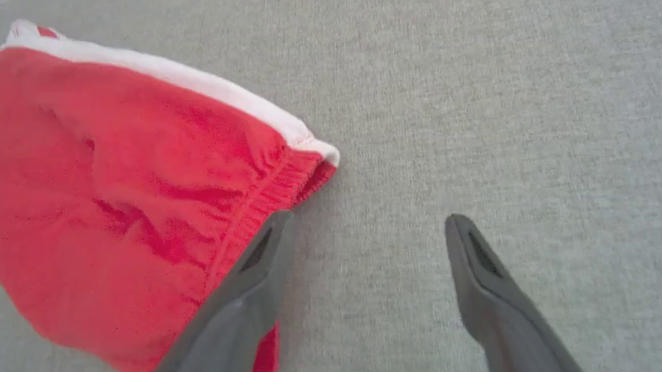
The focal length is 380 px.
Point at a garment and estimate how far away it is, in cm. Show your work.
Location: (116, 168)
Edge pixels: (20, 310), (194, 69)
Size in pixels = sqrt((194 - 20)^2 + (310 - 69)^2) = 297 px
Actual size ≈ 14.2 cm
Depth = focal length * actual size / size in pixels = 380 * 14.2 / 297 = 18.2 cm
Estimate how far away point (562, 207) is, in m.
0.144
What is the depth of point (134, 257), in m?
0.162
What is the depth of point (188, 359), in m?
0.062
